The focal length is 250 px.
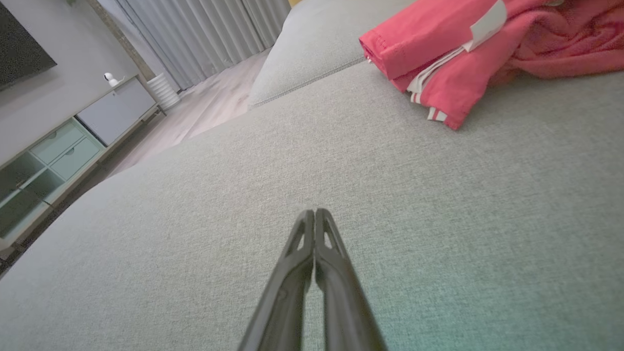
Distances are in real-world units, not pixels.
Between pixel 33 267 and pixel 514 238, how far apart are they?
581 mm

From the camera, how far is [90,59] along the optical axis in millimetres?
2575

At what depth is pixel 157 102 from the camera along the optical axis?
286.8cm

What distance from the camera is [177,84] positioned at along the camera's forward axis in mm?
3842

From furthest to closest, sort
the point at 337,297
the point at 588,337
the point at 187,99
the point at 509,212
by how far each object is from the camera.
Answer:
the point at 187,99 → the point at 509,212 → the point at 588,337 → the point at 337,297

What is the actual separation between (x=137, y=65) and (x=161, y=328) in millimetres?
3733

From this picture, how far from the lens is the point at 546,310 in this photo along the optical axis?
10.5cm

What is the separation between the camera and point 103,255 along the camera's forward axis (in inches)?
10.88

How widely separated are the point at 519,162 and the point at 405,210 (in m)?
0.08

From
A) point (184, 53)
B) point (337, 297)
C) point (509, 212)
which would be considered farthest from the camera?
point (184, 53)

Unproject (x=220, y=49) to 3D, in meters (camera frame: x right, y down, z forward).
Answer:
(-1.246, -1.710, 3.554)

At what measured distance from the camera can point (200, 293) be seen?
18.4 centimetres

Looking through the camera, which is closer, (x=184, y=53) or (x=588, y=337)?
(x=588, y=337)

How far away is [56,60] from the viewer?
2255 mm

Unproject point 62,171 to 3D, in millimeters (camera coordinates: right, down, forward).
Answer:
(-1769, -31, 1736)

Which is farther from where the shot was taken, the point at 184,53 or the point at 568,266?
the point at 184,53

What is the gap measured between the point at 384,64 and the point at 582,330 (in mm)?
204

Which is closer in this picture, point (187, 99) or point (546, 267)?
point (546, 267)

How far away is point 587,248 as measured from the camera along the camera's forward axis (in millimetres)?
114

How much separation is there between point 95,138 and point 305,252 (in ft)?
8.72

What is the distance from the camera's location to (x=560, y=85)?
0.19 meters

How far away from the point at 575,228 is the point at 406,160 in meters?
0.10

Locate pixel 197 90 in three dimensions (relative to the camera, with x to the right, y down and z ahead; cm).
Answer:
(-149.5, -111.1, 337.3)
